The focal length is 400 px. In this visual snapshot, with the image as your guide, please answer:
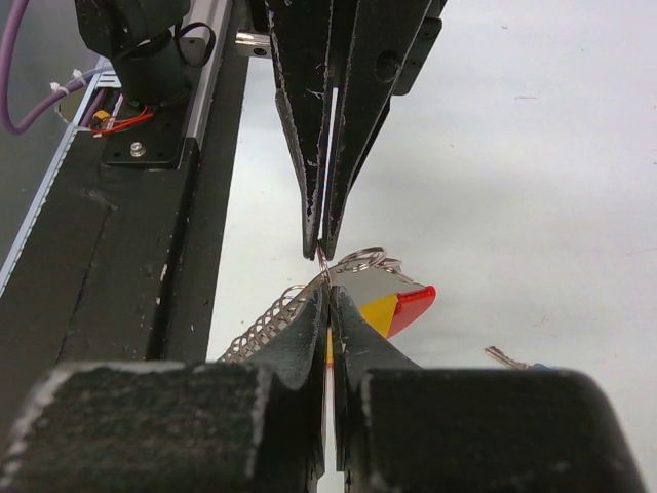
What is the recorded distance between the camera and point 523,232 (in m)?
0.35

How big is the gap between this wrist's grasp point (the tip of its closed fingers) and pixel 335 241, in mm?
23

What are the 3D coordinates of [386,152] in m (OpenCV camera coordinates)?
(0.052, -0.095, 0.396)

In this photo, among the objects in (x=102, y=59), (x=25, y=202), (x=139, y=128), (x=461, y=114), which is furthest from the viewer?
(x=102, y=59)

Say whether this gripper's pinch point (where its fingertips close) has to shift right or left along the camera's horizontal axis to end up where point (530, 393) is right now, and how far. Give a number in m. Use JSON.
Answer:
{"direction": "right", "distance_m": 0.017}

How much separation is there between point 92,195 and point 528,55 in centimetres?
50.8

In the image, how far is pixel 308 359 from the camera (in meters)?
0.08

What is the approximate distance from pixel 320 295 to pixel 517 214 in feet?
0.95

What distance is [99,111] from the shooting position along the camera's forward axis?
409 mm

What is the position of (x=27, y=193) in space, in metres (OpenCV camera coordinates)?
(-0.275, -0.050, 0.356)

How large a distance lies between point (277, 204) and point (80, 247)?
0.543 feet

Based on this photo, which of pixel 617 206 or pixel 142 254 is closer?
pixel 142 254

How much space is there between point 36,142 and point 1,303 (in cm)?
17.6

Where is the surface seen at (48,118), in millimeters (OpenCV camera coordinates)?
(-292, -134, 406)

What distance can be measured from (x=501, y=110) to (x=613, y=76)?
0.16 metres

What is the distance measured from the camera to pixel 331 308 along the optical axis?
0.387ft

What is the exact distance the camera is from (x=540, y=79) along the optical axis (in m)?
0.46

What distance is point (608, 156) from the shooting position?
0.40m

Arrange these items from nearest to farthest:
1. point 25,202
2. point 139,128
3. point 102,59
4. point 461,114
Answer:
point 25,202 < point 139,128 < point 461,114 < point 102,59

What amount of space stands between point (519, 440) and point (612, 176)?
0.45 m

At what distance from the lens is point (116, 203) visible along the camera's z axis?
13.81 inches

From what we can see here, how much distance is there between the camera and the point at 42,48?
1.524ft

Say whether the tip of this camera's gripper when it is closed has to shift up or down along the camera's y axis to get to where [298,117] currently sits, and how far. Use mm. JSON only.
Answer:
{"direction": "up", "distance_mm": 60}

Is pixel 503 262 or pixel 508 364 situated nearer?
pixel 508 364

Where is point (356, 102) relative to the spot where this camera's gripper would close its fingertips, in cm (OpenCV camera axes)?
(0.9, -6.4, -2.2)

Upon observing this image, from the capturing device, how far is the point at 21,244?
0.33 metres
